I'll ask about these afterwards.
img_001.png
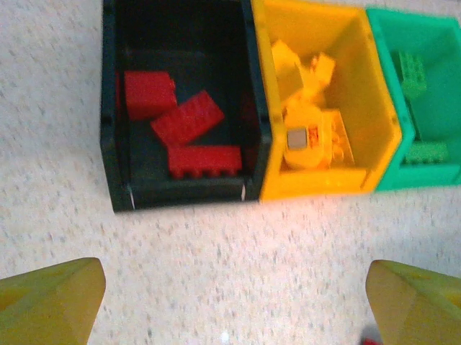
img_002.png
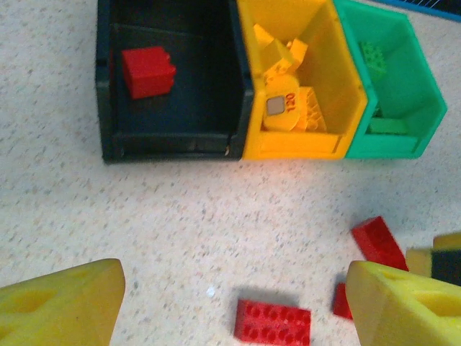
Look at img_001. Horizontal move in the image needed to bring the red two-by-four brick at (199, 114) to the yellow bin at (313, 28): right.
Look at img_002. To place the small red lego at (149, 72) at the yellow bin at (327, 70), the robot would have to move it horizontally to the right in the image.
